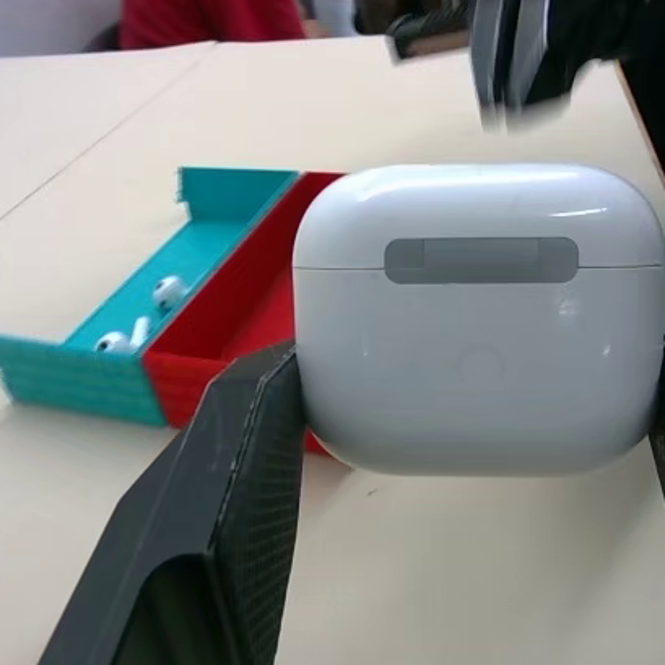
| grip width for the case | 0.051 meters |
| depth of the case | 0.086 meters |
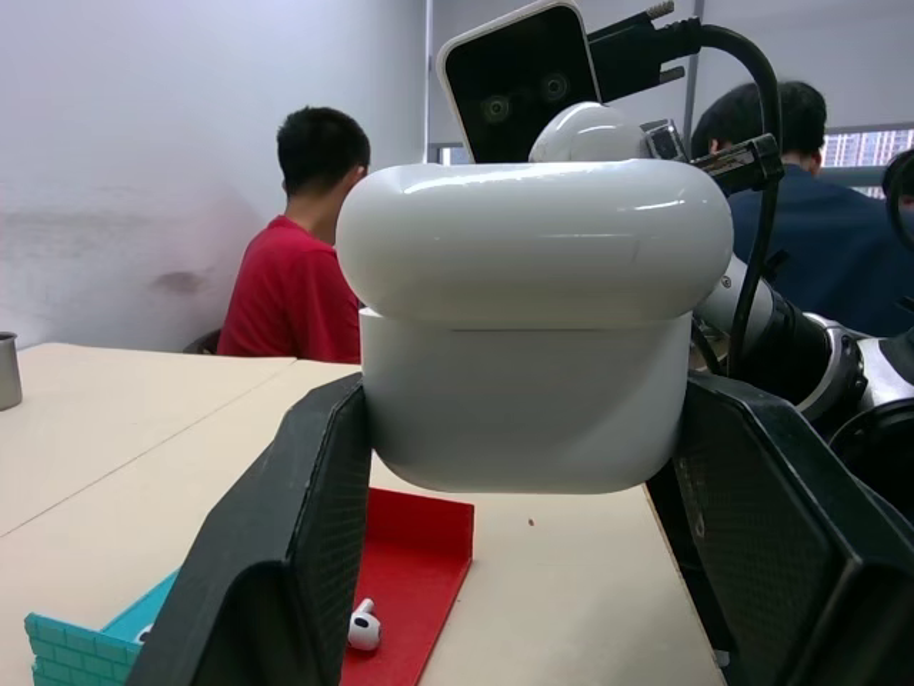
| grip width for the white case | 0.050 meters |
| depth of the white case | 0.085 meters |
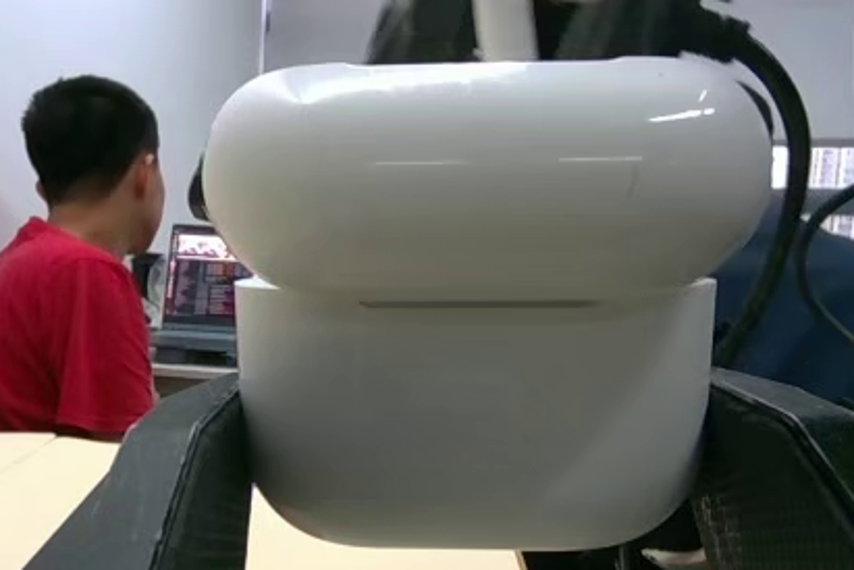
| depth of the case | 0.084 meters |
